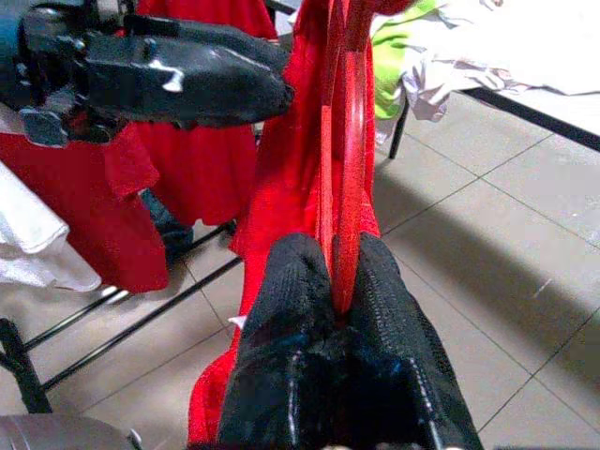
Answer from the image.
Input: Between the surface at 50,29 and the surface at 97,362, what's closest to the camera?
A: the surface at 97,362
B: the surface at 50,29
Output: B
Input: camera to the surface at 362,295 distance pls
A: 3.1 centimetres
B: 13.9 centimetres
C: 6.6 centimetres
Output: C
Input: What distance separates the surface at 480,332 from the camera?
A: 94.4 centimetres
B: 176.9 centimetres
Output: A
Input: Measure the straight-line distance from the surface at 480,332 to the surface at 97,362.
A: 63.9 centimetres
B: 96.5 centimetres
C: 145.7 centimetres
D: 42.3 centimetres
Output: B
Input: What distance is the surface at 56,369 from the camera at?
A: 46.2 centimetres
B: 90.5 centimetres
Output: B
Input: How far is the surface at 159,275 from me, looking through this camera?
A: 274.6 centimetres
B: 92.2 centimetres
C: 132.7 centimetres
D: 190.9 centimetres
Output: B
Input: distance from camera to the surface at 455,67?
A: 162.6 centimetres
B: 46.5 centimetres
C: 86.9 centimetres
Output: B
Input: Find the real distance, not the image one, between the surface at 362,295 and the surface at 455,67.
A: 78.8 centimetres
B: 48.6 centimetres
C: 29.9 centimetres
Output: B
